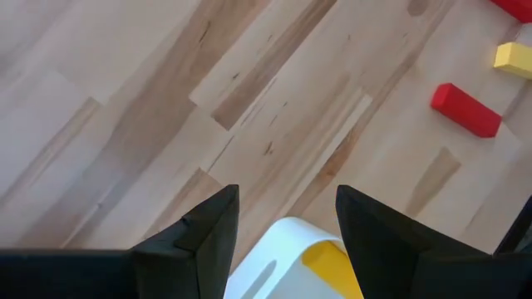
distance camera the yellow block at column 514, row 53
approximately 283mm
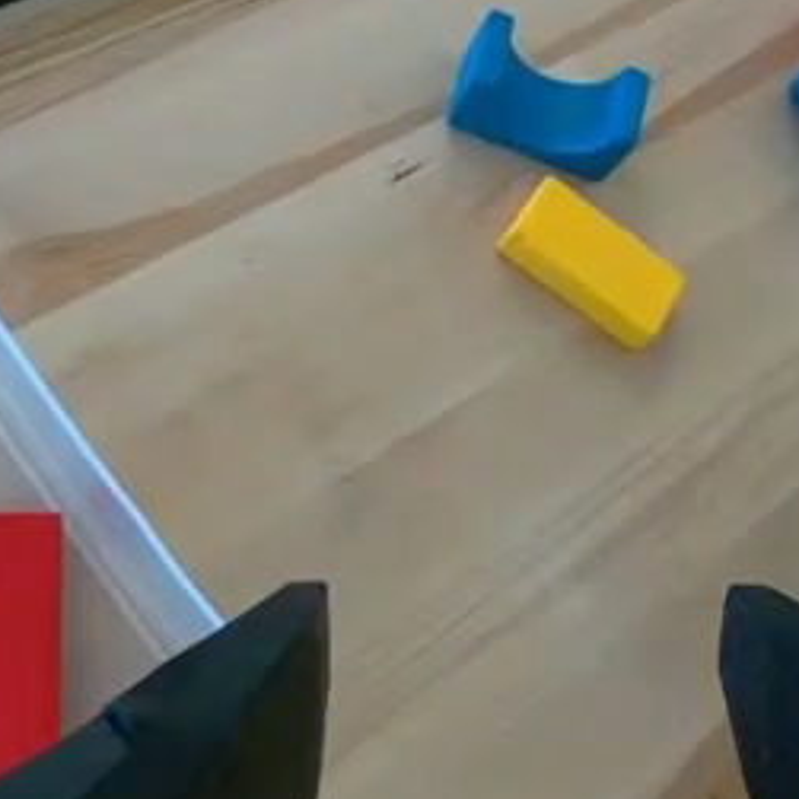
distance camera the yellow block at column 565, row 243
approximately 349mm
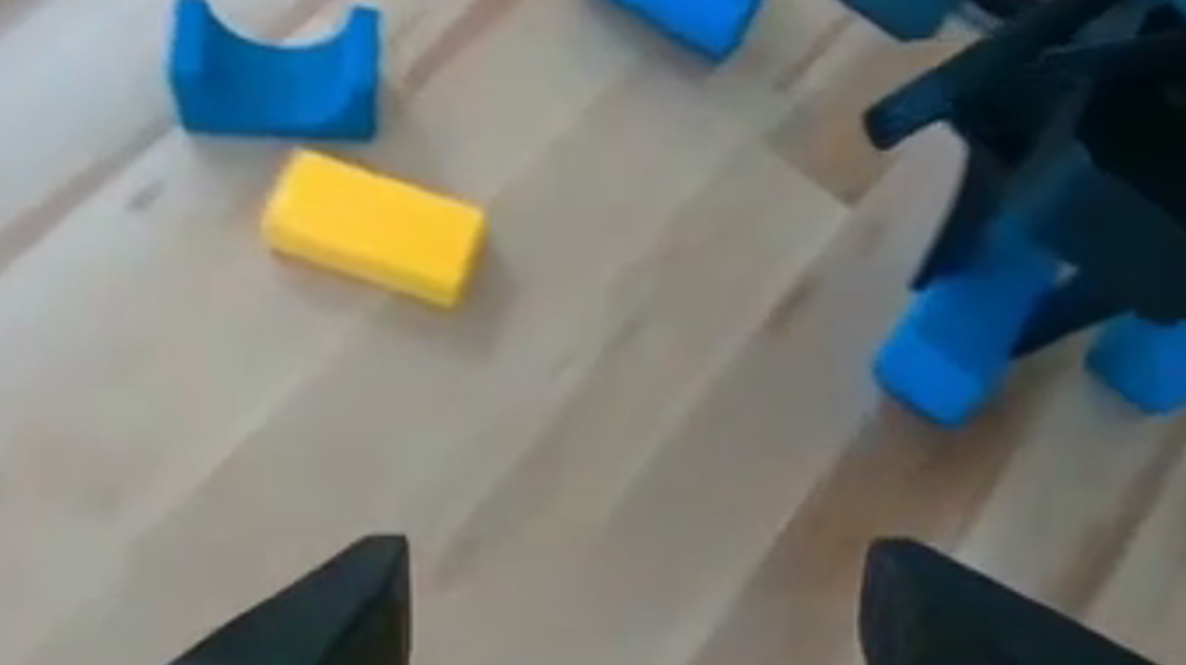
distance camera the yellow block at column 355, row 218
approximately 338mm
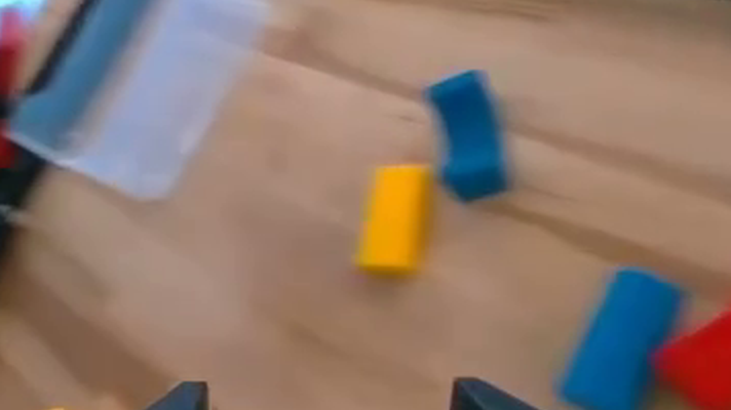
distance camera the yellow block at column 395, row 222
approximately 369mm
